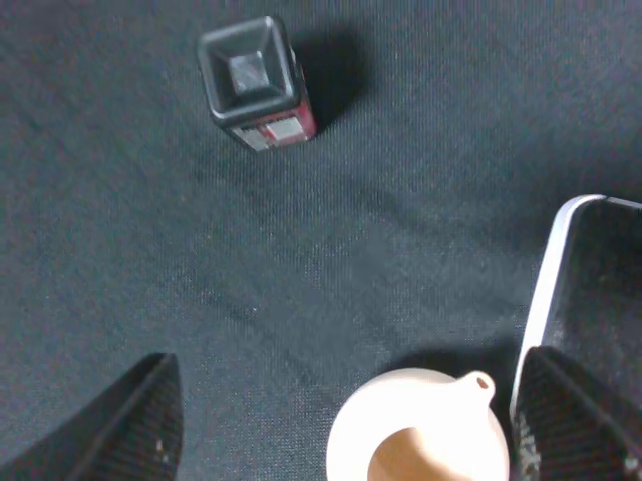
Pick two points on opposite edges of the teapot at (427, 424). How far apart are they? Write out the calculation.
Physical size ≈ 7.8 cm
Edge pixels: (333, 424), (499, 424)
Size in the image = 499 − 333 = 166 px
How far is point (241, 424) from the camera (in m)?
0.340
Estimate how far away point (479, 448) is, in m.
0.299
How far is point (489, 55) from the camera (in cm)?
33.3
